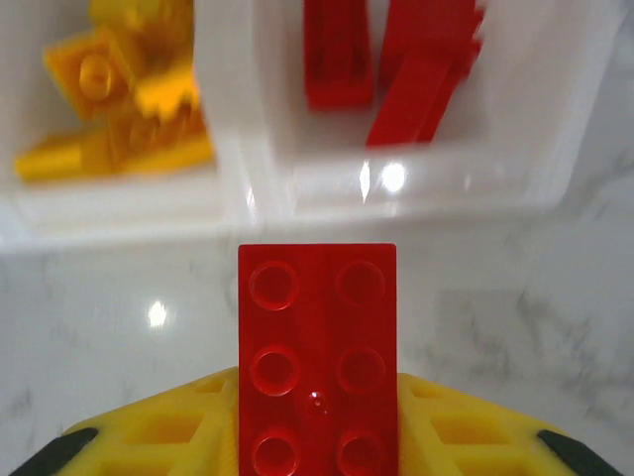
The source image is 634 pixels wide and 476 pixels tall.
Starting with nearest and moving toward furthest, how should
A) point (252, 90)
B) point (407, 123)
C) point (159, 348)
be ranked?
point (252, 90)
point (407, 123)
point (159, 348)

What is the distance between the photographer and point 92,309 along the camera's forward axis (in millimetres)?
199

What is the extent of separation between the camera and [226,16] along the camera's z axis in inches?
5.10

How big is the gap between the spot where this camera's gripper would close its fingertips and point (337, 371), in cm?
2.1

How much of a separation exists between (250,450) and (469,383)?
0.12m

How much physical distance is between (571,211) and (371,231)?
0.09 metres

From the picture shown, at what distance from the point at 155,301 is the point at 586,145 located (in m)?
0.22

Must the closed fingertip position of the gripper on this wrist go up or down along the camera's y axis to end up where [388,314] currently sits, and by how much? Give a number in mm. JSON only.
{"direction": "up", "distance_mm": 22}

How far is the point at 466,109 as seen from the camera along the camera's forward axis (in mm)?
193

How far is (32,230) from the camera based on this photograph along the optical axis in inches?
6.77

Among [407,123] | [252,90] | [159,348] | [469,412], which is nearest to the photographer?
[469,412]

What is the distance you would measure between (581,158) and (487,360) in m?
0.10

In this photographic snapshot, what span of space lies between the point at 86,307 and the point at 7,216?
58 mm

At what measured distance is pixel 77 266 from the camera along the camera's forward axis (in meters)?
0.20

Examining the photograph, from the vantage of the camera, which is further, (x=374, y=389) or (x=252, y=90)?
(x=252, y=90)

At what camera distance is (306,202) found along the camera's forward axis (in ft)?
0.52

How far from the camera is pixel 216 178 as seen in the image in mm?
154

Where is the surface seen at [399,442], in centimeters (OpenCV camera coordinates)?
(1.6, 3.8, 7.3)

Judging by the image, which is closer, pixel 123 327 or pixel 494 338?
pixel 494 338

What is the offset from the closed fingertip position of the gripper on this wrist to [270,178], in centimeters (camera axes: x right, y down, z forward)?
(-1.8, -6.0, 5.6)

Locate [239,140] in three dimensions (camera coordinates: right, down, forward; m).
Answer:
(-0.028, -0.036, 0.141)

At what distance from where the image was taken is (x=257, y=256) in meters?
0.08

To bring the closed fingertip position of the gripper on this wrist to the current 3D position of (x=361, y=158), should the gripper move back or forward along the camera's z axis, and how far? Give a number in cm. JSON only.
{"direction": "forward", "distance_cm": 5.4}

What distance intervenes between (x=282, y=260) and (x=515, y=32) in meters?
0.15

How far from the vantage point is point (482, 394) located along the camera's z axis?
0.17 m

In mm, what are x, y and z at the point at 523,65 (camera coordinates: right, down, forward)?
(83, -71, 156)

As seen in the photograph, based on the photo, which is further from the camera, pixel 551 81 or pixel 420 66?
pixel 420 66
